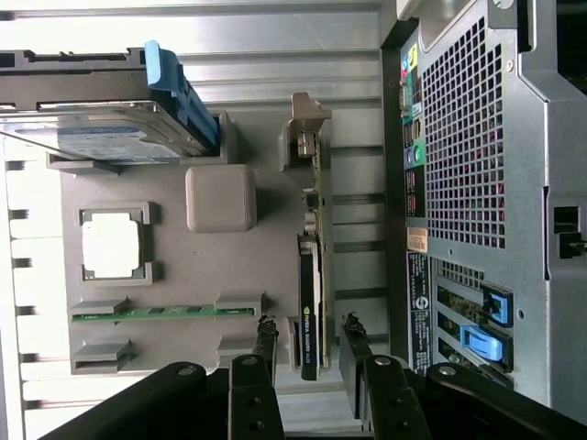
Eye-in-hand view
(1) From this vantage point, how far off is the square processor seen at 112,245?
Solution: 27.4 centimeters
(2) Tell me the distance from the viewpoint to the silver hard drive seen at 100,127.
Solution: 17.1 centimeters
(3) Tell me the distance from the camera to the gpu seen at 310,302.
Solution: 22.2 centimeters
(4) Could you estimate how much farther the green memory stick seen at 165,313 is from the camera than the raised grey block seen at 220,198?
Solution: 12.0 centimeters
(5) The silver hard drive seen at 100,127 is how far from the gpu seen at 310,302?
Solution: 14.8 centimeters
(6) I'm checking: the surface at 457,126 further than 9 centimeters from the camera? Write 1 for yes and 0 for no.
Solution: 1
